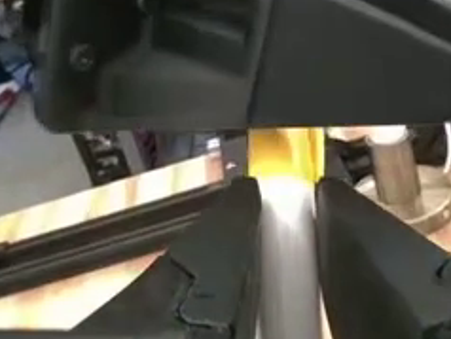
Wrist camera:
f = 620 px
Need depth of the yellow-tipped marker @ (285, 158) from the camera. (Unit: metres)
0.106 m
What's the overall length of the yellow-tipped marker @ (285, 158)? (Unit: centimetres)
1.3 cm
